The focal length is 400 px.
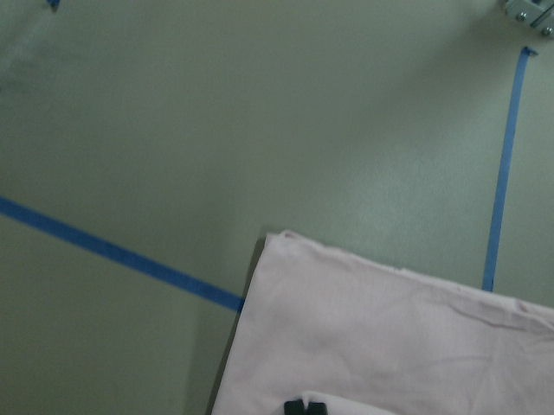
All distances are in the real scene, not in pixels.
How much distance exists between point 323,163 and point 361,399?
6.83 inches

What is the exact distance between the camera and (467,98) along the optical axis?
378mm

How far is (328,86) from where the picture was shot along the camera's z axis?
0.35m

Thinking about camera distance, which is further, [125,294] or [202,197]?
[202,197]

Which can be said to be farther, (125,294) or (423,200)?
(423,200)

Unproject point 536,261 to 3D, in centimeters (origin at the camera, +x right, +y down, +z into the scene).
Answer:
(21.9, 4.4, 34.0)

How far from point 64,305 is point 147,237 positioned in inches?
2.54

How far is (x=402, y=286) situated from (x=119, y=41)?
0.29 m

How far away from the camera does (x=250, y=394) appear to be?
0.837 ft

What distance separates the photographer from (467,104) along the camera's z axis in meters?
0.38

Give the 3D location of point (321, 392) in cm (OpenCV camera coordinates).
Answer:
(2.9, 12.1, 26.7)

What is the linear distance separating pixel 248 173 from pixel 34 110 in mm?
156

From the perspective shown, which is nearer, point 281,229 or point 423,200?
point 281,229

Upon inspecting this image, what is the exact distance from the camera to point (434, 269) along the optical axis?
0.32m

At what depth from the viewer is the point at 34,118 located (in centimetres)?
28.0

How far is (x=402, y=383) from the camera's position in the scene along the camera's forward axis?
281 mm

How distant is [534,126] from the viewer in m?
0.39

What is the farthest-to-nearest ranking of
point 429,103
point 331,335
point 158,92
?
point 429,103 → point 158,92 → point 331,335

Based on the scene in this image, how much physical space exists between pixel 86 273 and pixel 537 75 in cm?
45.5

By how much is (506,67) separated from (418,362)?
307 millimetres

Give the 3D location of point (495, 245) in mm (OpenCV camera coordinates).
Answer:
(182, 29, 335)

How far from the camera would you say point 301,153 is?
31.9cm

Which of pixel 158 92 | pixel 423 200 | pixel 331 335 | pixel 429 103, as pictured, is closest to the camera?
pixel 331 335
